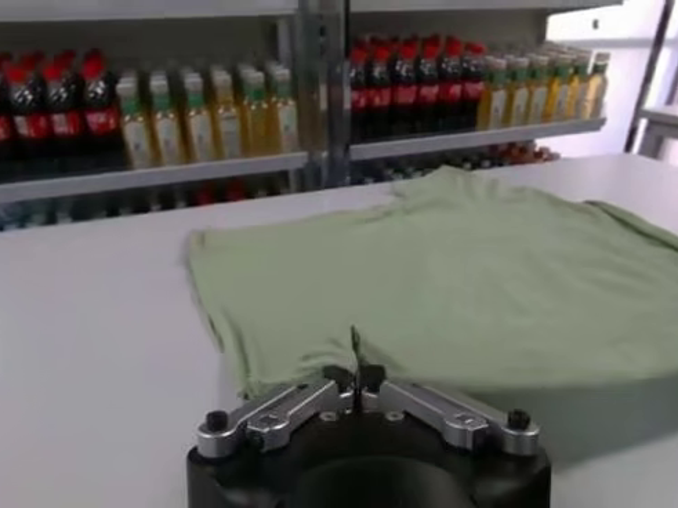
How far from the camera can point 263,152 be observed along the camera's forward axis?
115.3 centimetres

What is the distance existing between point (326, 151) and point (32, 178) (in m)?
0.67

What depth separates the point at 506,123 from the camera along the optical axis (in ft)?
4.49

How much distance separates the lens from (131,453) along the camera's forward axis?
0.991ft

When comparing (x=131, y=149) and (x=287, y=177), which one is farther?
(x=287, y=177)

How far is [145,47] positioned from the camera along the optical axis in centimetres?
123.7

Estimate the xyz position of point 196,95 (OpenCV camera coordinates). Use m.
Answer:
(-0.332, -0.367, 1.053)

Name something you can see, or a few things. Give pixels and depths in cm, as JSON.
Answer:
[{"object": "green shirt", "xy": [490, 276], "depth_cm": 49.6}]

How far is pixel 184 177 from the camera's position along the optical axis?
109.3 centimetres

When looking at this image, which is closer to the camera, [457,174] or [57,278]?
[57,278]

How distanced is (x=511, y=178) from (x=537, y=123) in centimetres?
73.5

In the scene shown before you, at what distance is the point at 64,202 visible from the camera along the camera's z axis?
1179 millimetres

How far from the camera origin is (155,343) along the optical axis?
1.328ft

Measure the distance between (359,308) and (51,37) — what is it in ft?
3.95

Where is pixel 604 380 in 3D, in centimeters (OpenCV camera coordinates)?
(19.3, 9.2, 33.4)

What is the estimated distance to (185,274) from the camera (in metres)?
0.51

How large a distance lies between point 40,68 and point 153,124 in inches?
11.10

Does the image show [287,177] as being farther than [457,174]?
Yes
